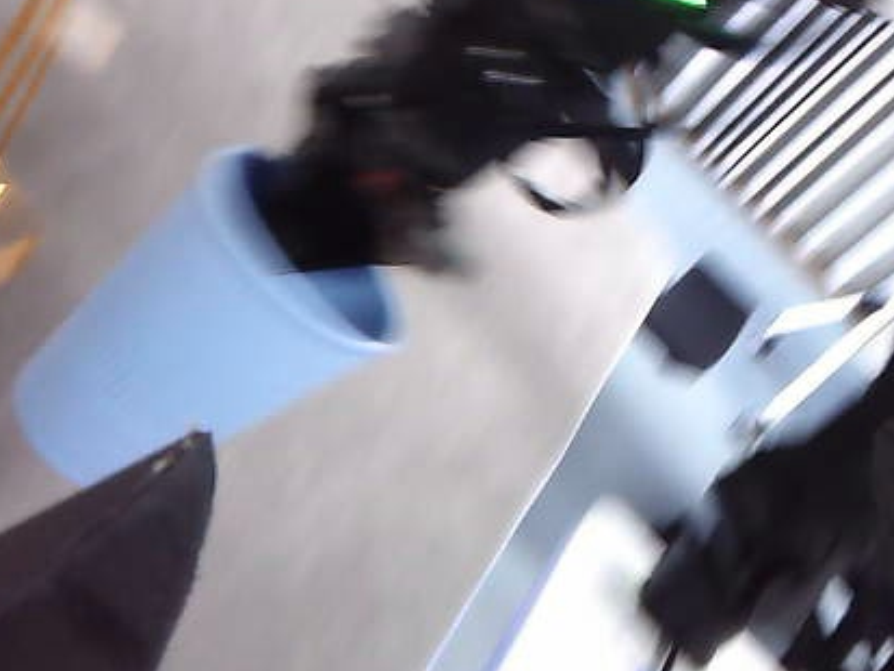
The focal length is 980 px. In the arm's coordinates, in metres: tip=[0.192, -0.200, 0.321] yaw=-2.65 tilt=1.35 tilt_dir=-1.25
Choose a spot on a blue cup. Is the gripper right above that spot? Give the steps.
Blue cup: pixel (206, 334)
Where the gripper would land: below the picture
Gap right in the picture ≈ -0.022 m
Gap up in the picture ≈ 0.164 m
Picture right, in the arm's axes = (cos(yaw), sin(yaw)) = (cos(-2.65), sin(-2.65)) = (-0.882, -0.472)
Picture up, in the arm's axes = (-sin(yaw), cos(yaw)) = (0.472, -0.882)
Move = gap right × picture right + gap up × picture up = -0.022 × (-0.882, -0.472) + 0.164 × (0.472, -0.882) = (0.097, -0.134) m
New position = tip + move = (0.192, -0.200) + (0.097, -0.134) = (0.289, -0.334) m
Length of the move = √(0.097² + (-0.134)²) = 0.165 m
Lined up (within 0.02 m)? 0.165 ≥ 0.02, so no
